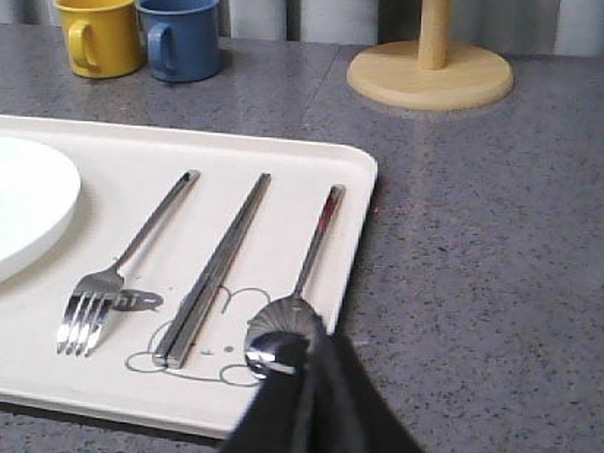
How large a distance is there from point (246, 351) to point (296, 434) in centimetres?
27.2

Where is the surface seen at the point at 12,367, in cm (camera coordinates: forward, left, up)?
(35.3, 14.0, -6.8)

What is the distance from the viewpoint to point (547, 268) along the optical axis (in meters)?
0.414

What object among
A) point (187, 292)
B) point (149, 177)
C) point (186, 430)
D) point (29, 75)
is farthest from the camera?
point (29, 75)

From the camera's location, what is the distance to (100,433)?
31.9 cm

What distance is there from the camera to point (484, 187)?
1.616 feet

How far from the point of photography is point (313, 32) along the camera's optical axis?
75.1 centimetres

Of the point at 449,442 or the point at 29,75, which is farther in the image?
the point at 29,75

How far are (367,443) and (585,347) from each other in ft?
1.016

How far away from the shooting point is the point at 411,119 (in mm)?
588

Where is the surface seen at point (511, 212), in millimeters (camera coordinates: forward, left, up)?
(465, -135, 9)

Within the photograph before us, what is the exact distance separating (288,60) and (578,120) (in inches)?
10.96

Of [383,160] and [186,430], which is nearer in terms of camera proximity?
[186,430]

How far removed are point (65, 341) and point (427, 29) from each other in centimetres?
42.3

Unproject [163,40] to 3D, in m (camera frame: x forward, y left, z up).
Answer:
(0.623, 0.121, 0.162)

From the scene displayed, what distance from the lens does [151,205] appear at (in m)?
0.475

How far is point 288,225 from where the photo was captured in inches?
17.82

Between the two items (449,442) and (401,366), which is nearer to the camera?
(449,442)

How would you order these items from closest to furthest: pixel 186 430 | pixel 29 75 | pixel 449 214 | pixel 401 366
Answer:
pixel 186 430 < pixel 401 366 < pixel 449 214 < pixel 29 75

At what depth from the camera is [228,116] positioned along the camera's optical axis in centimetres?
59.7

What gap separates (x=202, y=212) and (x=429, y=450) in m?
0.223

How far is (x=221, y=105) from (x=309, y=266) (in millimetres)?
257

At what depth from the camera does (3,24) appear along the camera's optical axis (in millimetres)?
813
